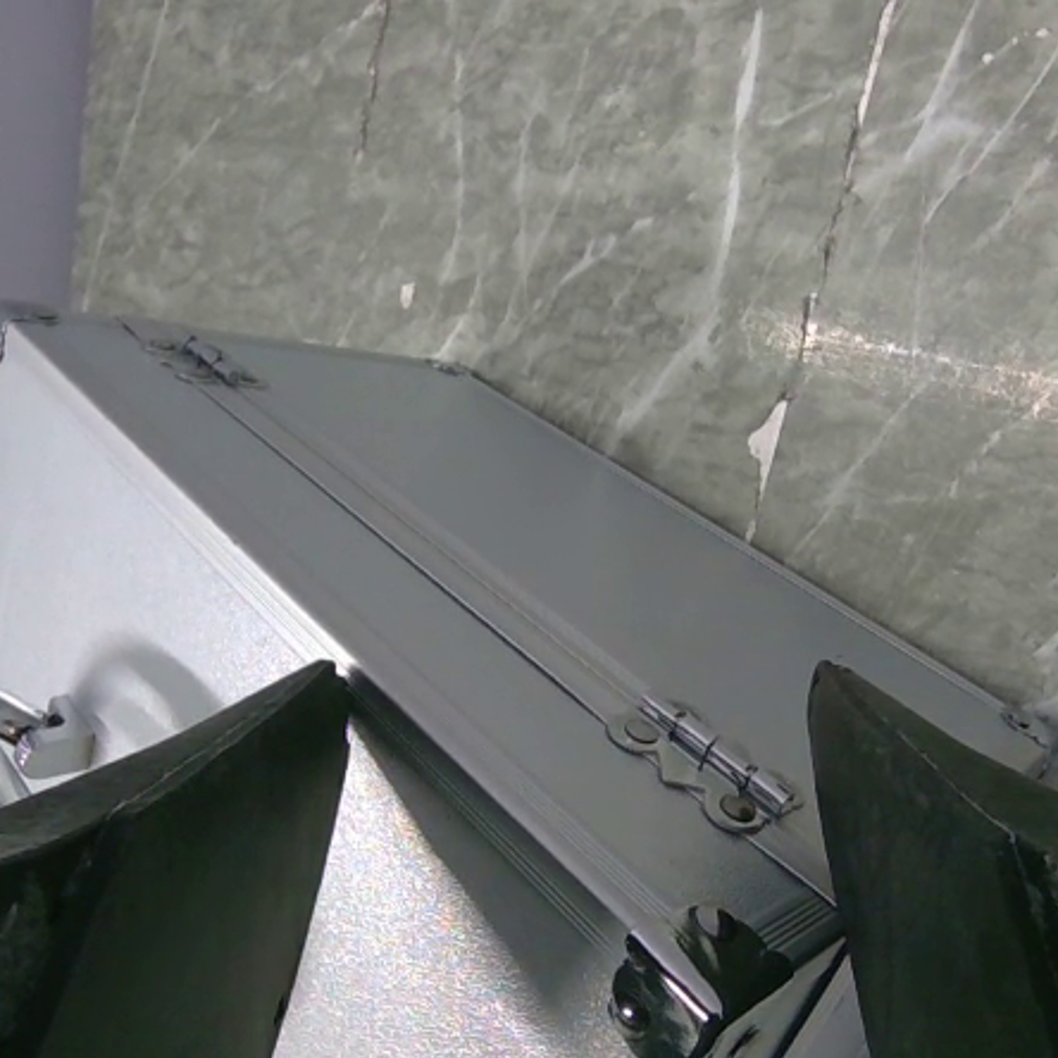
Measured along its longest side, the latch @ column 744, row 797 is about 3 centimetres.
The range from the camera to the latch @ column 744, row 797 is 15 centimetres.
